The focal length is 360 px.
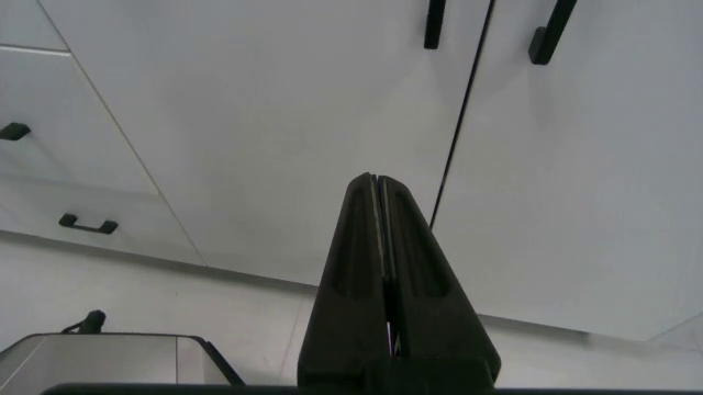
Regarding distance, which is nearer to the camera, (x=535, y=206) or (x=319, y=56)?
(x=319, y=56)

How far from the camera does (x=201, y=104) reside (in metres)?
0.397

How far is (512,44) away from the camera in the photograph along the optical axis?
30.3 centimetres

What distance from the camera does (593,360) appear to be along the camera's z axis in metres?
0.710

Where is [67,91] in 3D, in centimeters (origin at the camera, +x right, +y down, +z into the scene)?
(-32.2, -12.5, 40.6)

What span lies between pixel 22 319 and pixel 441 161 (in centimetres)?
89.1

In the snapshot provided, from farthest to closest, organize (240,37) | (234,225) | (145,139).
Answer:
(234,225) → (145,139) → (240,37)

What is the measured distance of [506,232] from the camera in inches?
19.82

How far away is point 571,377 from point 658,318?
19.5 cm

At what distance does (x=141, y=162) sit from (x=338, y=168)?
276 millimetres

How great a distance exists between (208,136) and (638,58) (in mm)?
435

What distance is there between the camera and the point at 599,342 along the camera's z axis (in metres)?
0.729

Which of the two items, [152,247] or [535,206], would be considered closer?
[535,206]

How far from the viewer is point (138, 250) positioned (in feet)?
2.336

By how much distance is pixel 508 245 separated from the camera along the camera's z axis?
529mm

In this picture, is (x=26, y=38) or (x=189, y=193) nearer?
(x=26, y=38)

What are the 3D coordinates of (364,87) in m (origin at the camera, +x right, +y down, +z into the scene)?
(0.013, -0.111, 0.354)

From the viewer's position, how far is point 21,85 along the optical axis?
0.407m

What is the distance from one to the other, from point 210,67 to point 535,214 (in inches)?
16.62

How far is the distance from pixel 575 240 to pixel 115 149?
2.079 ft

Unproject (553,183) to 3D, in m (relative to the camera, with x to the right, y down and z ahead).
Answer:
(0.237, -0.020, 0.422)

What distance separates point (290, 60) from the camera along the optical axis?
341 mm

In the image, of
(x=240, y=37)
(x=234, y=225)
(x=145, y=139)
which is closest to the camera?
(x=240, y=37)
